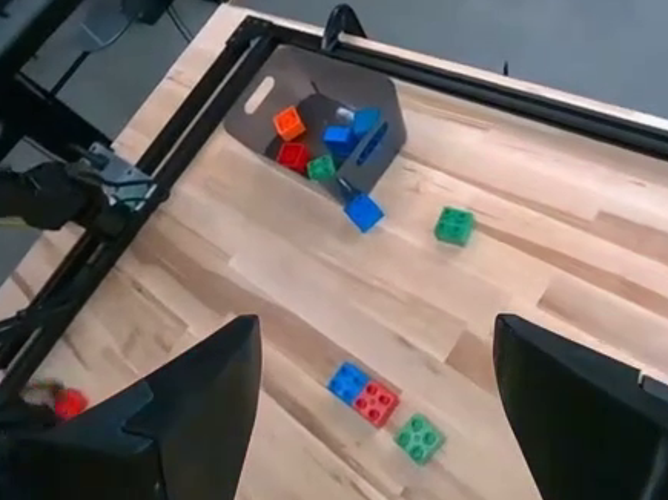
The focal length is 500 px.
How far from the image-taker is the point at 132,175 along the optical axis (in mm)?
734

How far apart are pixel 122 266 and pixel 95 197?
104 mm

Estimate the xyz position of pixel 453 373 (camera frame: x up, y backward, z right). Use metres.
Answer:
(-0.117, -0.472, 0.113)

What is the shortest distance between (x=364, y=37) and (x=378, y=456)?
0.57 meters

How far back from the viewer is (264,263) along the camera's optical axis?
2.000ft

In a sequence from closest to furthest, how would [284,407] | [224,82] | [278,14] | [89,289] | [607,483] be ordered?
[607,483]
[284,407]
[89,289]
[224,82]
[278,14]

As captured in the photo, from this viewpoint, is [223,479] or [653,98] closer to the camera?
[223,479]

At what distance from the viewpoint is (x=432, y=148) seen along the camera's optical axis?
0.58 m

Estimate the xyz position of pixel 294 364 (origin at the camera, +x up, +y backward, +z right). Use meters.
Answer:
(-0.124, -0.540, -0.043)

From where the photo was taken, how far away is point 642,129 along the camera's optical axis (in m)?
0.48

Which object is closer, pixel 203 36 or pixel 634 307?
pixel 634 307

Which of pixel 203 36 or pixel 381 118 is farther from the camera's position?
pixel 203 36

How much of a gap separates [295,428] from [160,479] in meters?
0.48

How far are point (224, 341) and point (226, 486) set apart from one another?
0.080 feet

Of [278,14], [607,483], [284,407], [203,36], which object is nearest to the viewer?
[607,483]

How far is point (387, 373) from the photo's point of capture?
497 mm

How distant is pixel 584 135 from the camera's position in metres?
0.51

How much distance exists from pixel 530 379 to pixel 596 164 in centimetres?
47.9

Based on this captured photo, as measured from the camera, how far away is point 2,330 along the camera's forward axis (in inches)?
24.76

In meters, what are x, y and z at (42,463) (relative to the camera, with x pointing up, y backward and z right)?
(-0.017, -0.039, -0.023)

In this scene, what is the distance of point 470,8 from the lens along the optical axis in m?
1.76

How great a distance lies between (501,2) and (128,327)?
166.6cm

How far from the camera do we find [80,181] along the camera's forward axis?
25.24 inches
